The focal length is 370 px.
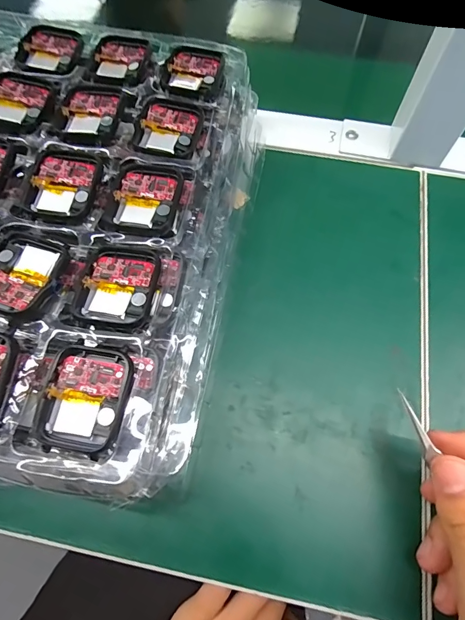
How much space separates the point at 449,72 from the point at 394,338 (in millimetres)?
174

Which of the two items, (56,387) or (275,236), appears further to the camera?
(275,236)

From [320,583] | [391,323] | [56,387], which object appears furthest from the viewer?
[391,323]

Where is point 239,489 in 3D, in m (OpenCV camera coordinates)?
(0.004, 0.101, 0.208)

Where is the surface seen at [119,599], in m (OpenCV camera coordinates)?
(-0.085, 0.219, 0.282)

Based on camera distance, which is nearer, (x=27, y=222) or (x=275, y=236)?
(x=27, y=222)

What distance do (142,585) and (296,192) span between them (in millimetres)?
321

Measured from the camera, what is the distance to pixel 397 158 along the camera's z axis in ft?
0.957

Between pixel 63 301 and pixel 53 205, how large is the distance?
0.196ft

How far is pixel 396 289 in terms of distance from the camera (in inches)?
9.91

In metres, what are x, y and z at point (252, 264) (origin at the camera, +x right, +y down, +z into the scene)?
(0.014, -0.032, 0.256)

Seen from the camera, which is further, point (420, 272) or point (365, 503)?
point (420, 272)

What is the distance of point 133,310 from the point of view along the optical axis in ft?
0.592

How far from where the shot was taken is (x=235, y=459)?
0.213m

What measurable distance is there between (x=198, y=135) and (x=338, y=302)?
140 millimetres

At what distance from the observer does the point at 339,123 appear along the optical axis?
31.3 centimetres

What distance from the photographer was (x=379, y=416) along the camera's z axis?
0.724ft

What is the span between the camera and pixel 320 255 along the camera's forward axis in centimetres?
26.0

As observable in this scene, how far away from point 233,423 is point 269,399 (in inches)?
1.03

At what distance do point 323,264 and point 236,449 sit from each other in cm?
13.6

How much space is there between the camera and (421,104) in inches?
9.94

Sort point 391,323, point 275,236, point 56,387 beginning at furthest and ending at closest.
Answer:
point 275,236 → point 391,323 → point 56,387

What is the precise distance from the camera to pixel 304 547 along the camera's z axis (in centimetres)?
19.6
